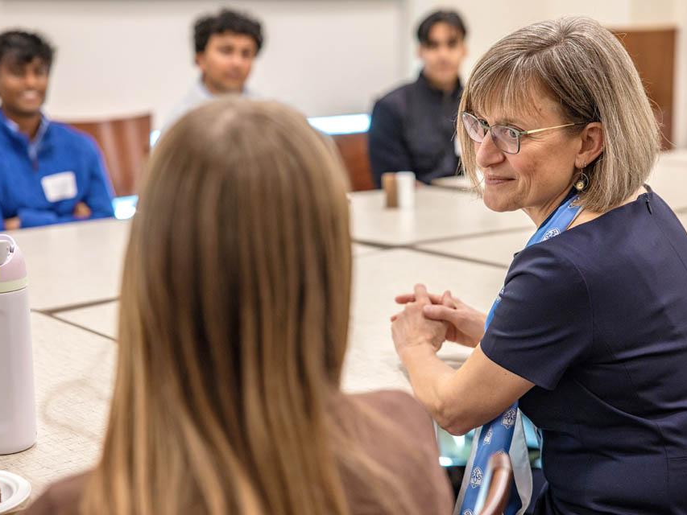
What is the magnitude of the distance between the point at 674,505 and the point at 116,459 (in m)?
0.85

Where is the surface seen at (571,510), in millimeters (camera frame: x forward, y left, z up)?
(1307, -322, -358)

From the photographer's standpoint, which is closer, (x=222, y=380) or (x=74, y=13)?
(x=222, y=380)

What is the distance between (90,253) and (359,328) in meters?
1.04

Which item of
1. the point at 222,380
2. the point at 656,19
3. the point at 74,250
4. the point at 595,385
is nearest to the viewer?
the point at 222,380

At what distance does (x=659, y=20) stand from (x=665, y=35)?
0.36ft

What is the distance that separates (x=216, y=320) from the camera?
2.33ft

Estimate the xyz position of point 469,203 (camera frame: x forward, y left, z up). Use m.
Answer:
(3.28, -0.44, 0.19)

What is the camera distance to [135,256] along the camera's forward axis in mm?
719

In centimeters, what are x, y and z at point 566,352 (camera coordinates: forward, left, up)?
(123, -30, -13)

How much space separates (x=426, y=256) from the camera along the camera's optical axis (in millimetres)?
2441

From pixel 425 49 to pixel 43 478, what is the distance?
3273 mm

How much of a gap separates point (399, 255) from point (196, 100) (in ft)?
5.67

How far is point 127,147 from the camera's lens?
13.9 ft

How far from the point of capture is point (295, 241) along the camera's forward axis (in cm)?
72

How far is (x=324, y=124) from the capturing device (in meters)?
5.42

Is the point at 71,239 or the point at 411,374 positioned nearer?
the point at 411,374

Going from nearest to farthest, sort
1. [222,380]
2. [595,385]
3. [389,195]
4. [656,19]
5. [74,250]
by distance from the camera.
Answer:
[222,380], [595,385], [74,250], [389,195], [656,19]

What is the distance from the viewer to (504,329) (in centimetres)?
123

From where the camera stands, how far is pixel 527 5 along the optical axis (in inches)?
235

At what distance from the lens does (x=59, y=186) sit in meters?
3.35

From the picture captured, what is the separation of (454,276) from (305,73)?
3.32 m

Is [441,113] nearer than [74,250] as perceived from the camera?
No
